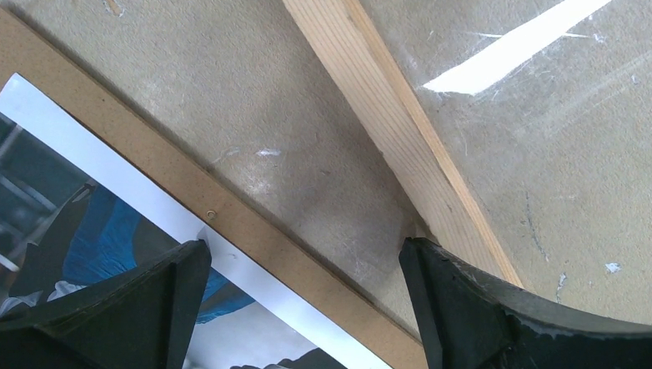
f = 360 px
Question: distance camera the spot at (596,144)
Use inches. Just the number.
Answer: 5.3

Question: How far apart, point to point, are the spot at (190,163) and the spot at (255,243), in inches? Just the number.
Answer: 1.7

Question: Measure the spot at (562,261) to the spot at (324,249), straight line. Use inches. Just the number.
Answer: 4.1

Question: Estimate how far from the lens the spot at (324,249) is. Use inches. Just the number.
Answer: 6.1

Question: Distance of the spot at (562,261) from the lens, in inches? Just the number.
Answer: 6.1

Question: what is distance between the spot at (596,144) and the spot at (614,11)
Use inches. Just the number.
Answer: 1.8

